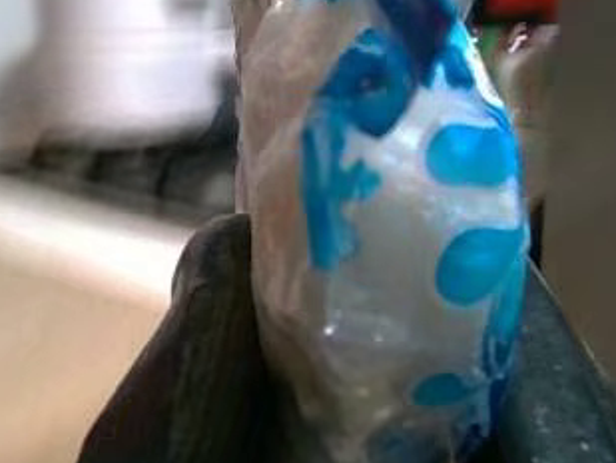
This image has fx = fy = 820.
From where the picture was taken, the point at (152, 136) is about 784mm away.
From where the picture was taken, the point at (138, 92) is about 767mm away.
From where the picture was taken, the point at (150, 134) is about 780mm away.
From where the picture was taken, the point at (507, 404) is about 63mm away.
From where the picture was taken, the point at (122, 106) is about 767mm away.
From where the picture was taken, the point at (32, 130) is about 933mm away.
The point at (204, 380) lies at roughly 62mm from the camera.
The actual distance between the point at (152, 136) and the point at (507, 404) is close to 747mm.
